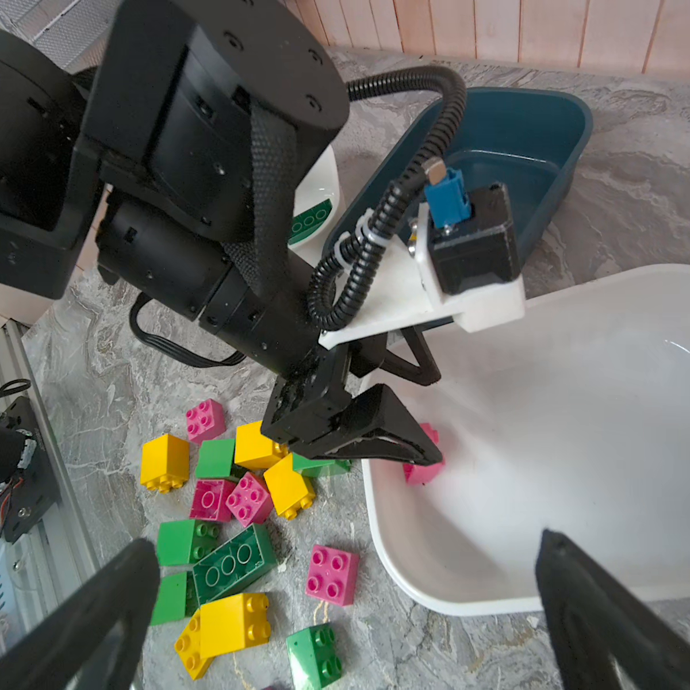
The vertical direction in the picture that takes the green brick located at <243, 559> to the green lego located at <316, 664> is down.
From the jaws, the green lego located at <316, 664> is off to the left as seen in the photo.
The yellow brick located at <236, 619> is out of line with the gripper, and to fix that it must be moved in the image to the right.
